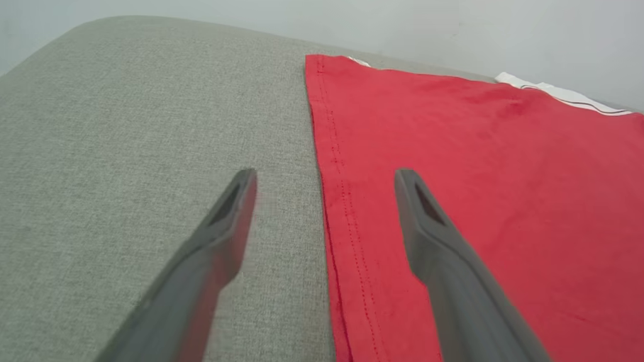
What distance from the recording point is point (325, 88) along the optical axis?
29.9cm

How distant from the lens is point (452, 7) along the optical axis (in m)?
0.52

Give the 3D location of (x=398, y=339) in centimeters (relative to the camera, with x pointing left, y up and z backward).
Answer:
(-3.6, -7.4, -17.2)

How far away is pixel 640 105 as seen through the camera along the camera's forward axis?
639 millimetres

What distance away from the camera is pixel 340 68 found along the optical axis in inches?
12.60

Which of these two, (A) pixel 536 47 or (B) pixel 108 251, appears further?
(A) pixel 536 47

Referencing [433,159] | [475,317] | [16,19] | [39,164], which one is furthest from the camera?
[16,19]

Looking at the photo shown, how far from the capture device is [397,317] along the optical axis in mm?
179

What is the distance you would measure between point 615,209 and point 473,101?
14.0cm

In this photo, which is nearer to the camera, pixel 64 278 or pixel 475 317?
pixel 475 317

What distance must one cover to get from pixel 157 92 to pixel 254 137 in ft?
0.30

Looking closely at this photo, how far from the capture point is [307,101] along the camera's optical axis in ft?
0.94

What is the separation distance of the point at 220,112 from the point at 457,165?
0.592 feet

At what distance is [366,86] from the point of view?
1.027 feet

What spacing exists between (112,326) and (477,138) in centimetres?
27.2

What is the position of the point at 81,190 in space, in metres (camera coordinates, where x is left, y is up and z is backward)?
(0.137, -0.005, -0.196)

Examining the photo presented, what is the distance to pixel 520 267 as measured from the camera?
8.29 inches

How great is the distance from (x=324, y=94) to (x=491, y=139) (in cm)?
14.4

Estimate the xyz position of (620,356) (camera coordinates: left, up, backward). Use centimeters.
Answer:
(-15.9, -9.4, -18.9)

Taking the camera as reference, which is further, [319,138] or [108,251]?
[319,138]

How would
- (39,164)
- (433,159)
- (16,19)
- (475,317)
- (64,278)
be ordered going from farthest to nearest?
(16,19)
(433,159)
(39,164)
(64,278)
(475,317)

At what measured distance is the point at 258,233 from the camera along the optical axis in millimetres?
195

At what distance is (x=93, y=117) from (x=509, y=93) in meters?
0.37
